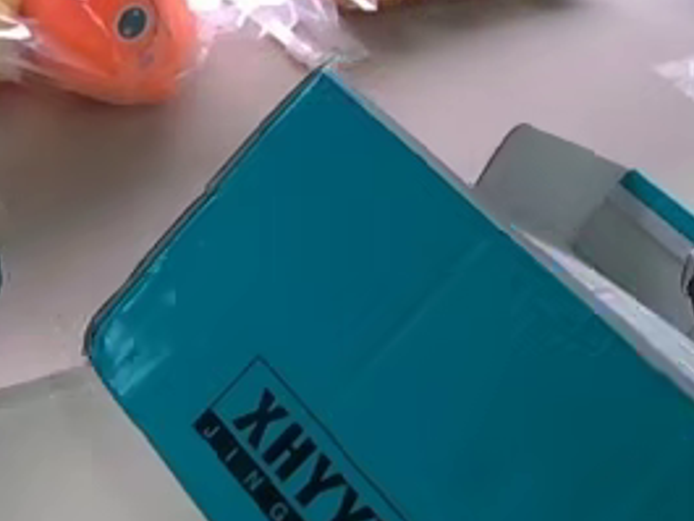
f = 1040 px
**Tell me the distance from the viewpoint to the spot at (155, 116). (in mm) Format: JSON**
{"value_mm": 420}

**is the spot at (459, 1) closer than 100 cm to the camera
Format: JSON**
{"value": true}

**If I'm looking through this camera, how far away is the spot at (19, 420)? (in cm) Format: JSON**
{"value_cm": 30.3}

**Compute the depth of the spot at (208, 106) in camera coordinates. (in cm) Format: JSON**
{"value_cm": 43.8}

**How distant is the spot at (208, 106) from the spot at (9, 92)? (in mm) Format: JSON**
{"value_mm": 84}

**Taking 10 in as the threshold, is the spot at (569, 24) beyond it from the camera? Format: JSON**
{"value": true}

